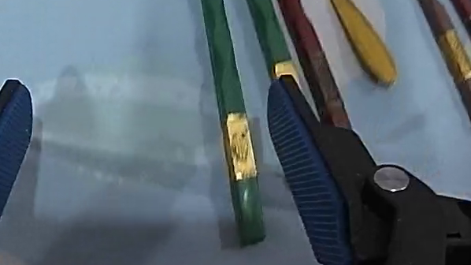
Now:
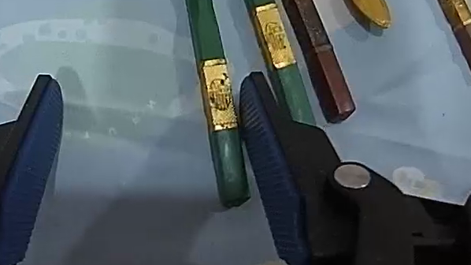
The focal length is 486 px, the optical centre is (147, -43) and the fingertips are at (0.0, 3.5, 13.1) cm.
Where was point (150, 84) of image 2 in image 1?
[178, 136]
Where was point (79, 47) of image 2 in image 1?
[113, 102]
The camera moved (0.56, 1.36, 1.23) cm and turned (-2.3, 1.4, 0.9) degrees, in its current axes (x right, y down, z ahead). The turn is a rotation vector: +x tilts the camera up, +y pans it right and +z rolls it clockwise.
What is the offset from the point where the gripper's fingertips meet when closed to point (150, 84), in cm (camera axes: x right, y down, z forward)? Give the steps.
In image 1: (178, 136)
Lens distortion: too large to triangulate
Depth by eye: about 13.1 cm
Right of the camera = (x - centre x) * depth / focal length = (150 - 147) * 13.1 / 486 = 0.1 cm
Down from the camera = (y - centre y) * depth / focal length = (84 - (-43)) * 13.1 / 486 = 3.4 cm
Offset = (right, down, depth) - fingertips = (0.1, 3.4, 13.1) - (0.0, 3.5, 13.1) = (0.1, -0.1, 0.0) cm
Between the fingers? yes
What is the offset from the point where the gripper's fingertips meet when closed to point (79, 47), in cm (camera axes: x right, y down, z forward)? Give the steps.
In image 1: (113, 102)
Lens distortion: too large to triangulate
Depth by eye: about 13.6 cm
Right of the camera = (x - centre x) * depth / focal length = (79 - 147) * 13.6 / 486 = -1.9 cm
Down from the camera = (y - centre y) * depth / focal length = (47 - (-43)) * 13.6 / 486 = 2.5 cm
Offset = (right, down, depth) - fingertips = (-1.9, 2.5, 13.6) - (0.0, 3.5, 13.1) = (-1.9, -1.0, 0.5) cm
Between the fingers? maybe
